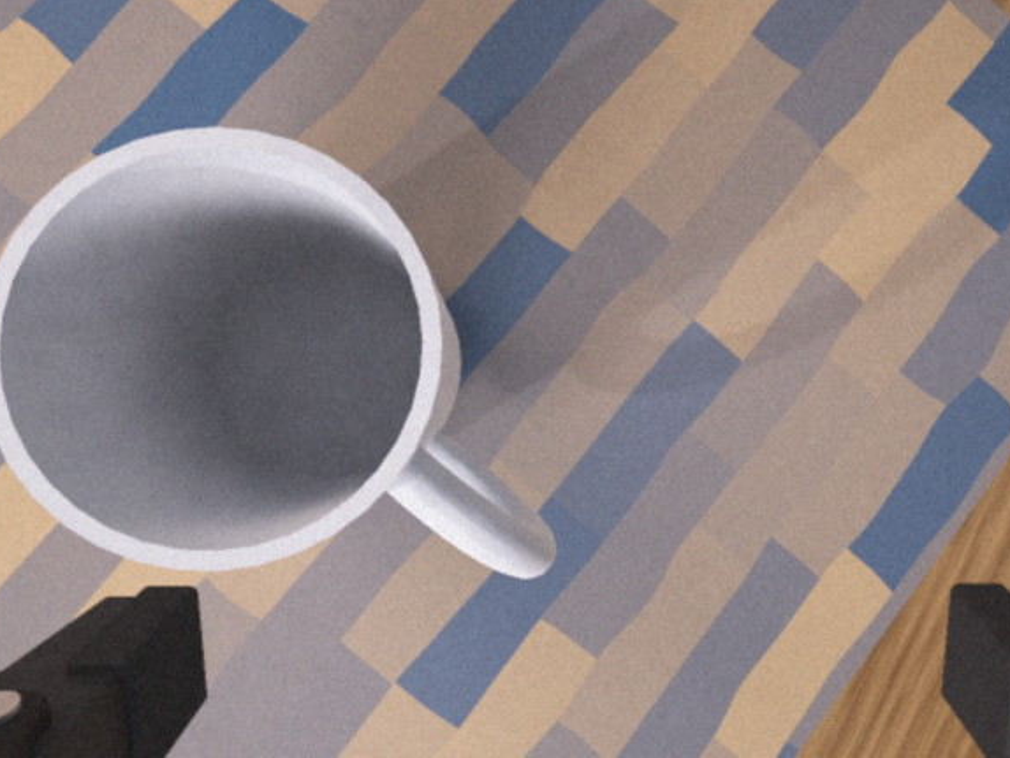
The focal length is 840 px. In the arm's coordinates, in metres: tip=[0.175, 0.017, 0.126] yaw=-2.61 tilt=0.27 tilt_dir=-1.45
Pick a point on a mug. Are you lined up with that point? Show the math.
Mug: pixel (233, 361)
Where the gripper would land: (538, 535)
Offset right in the picture: about -0.079 m
Offset up in the picture: about 0.035 m
Picture right, in the arm's axes = (cos(yaw), sin(yaw)) = (cos(-2.61), sin(-2.61)) = (-0.862, -0.507)
Picture up, in the arm's axes = (-sin(yaw), cos(yaw)) = (0.507, -0.862)
Move = offset right * picture right + offset up * picture up = -0.079 * (-0.862, -0.507) + 0.035 * (0.507, -0.862) = (0.086, 0.010) m
New position = tip + move = (0.175, 0.017) + (0.086, 0.010) = (0.261, 0.027) m
Length of the move = sqrt(0.086^2 + 0.010^2) = 0.087 m
Lined up (within 0.02 m)? 0.087 >= 0.02, so no
